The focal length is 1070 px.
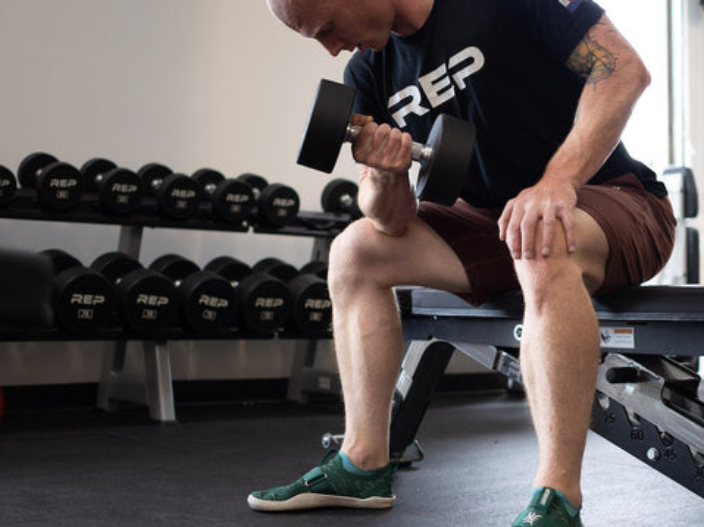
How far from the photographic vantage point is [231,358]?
438 cm

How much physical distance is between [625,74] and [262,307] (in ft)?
7.44

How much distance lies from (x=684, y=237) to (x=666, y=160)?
4.29 feet

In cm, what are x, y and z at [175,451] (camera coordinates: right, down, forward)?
(-44, 48, 289)

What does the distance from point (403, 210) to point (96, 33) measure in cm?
262

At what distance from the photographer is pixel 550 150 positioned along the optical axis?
180 centimetres

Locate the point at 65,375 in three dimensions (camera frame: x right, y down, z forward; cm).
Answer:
(-100, 39, 402)

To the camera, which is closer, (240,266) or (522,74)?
(522,74)

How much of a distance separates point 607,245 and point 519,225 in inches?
7.8

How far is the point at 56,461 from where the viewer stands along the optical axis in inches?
107

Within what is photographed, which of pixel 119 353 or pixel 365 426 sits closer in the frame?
pixel 365 426

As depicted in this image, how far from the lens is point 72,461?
2.71 meters

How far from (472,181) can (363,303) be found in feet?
0.95

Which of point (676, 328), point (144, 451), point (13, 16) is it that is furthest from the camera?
point (13, 16)

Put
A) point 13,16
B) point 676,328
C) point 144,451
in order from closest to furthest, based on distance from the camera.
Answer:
point 676,328, point 144,451, point 13,16

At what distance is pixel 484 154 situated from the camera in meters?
1.83

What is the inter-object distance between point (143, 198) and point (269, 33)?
111cm

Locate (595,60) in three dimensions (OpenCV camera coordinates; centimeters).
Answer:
(38, -32, 164)

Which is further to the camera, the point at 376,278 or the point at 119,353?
the point at 119,353

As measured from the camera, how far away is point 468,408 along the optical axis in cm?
405

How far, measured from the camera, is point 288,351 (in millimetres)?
4567

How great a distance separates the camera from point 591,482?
7.49 ft

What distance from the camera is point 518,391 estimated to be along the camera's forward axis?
462cm
